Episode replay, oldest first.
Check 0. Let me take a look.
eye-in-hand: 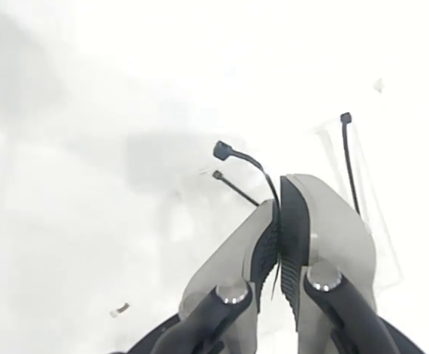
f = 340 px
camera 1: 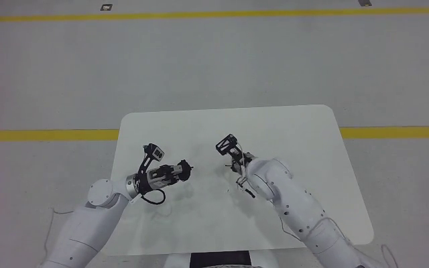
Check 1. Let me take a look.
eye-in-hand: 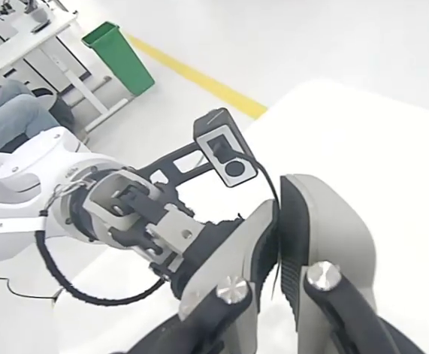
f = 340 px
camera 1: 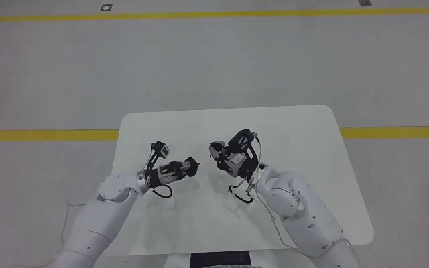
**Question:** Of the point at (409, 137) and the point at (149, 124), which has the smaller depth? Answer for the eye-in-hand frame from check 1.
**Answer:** the point at (409, 137)

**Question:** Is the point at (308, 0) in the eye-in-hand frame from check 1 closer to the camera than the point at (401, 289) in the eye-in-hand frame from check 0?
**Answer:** nope

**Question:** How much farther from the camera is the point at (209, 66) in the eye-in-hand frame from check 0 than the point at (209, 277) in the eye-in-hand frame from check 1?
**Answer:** 0.111 m

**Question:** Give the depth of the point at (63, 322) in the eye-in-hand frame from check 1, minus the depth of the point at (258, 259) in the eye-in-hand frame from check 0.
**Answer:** 0.427 m

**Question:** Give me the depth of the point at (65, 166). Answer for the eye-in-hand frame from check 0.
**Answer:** 0.210 m

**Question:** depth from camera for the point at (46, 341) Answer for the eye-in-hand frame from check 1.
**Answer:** 1.661 m

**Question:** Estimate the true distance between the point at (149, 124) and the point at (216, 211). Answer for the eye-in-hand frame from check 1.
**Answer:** 2.005 m

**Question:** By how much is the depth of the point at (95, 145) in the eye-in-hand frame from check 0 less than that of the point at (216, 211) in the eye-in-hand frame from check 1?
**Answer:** 0.295 m

